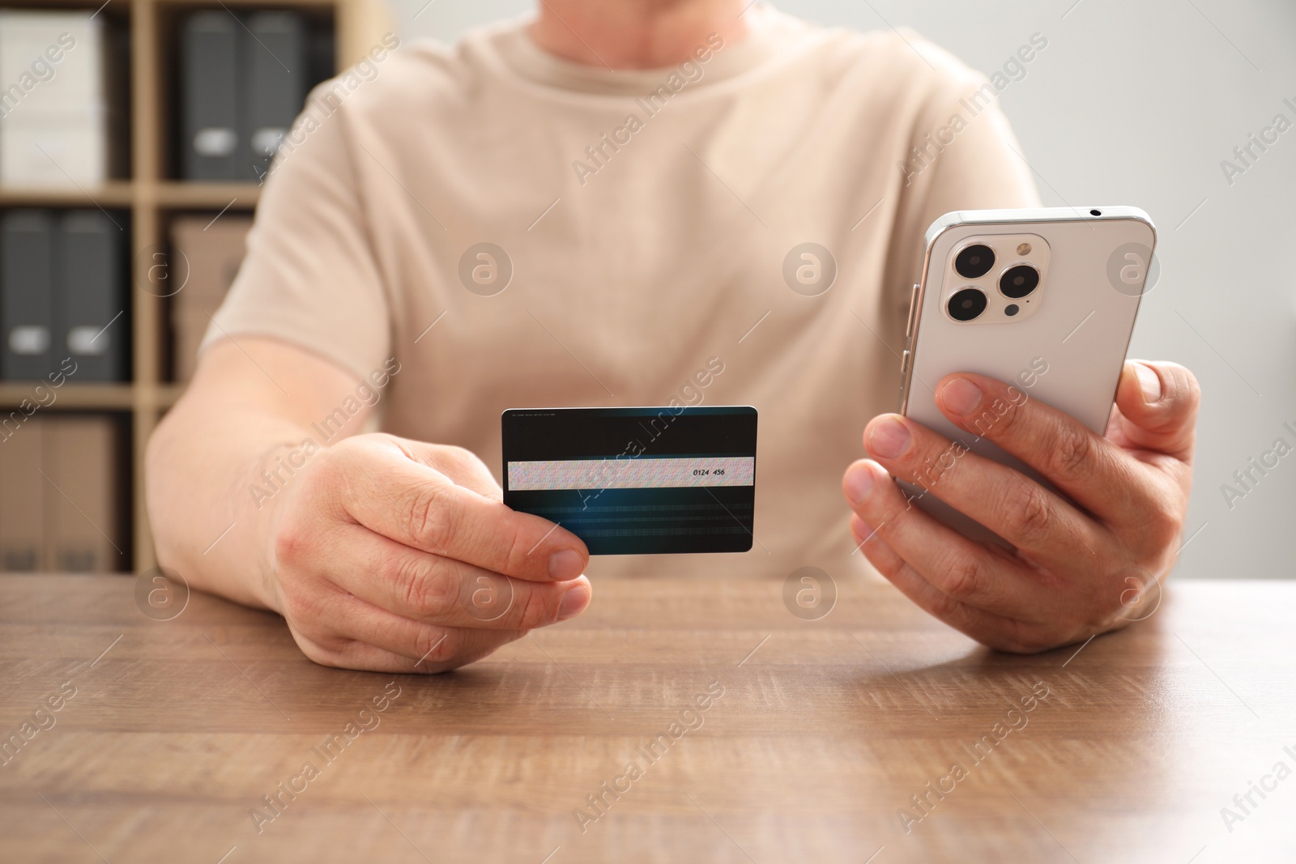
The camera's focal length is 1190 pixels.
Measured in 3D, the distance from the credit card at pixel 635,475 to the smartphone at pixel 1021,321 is 152 mm.
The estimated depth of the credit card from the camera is 392 mm.
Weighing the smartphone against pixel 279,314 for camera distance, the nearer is the smartphone.
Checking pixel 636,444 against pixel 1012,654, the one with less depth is pixel 636,444.
